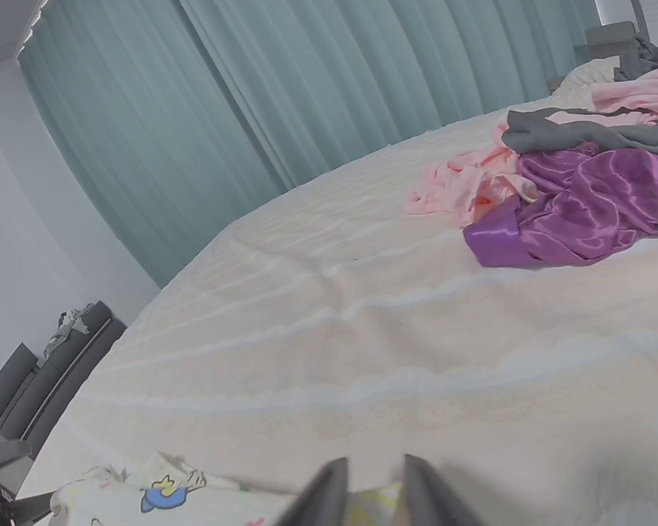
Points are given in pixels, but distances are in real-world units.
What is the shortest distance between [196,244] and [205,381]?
6.545 ft

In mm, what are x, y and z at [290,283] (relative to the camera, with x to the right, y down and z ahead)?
(-45, 23, 331)

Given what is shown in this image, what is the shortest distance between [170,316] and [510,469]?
612 mm

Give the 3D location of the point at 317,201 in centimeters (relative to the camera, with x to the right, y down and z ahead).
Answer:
(-2.9, -15.2, 69.5)

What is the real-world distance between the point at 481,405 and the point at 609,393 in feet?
0.188

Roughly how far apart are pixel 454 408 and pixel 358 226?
295 millimetres

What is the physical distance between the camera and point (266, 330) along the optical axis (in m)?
0.264

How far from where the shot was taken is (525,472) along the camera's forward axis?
67 millimetres

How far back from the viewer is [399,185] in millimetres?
463

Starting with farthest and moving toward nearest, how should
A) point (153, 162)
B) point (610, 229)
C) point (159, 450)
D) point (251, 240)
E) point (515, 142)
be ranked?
point (153, 162)
point (251, 240)
point (515, 142)
point (159, 450)
point (610, 229)

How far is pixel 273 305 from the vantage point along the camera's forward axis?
1.006 ft

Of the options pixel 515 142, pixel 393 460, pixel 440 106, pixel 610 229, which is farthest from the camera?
pixel 440 106

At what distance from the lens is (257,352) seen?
24.0 centimetres

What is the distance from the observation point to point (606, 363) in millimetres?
79

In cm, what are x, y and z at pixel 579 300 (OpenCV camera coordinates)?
(13.6, 1.5, 11.3)

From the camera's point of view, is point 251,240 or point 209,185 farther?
point 209,185

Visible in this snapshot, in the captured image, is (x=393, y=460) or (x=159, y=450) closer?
(x=393, y=460)

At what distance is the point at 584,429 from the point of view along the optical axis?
66 mm

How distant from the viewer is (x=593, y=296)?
11.0cm

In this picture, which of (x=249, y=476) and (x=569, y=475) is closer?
(x=569, y=475)

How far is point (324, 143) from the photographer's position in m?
1.399

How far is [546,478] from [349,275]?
22.6 cm

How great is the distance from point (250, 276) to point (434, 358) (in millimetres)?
358
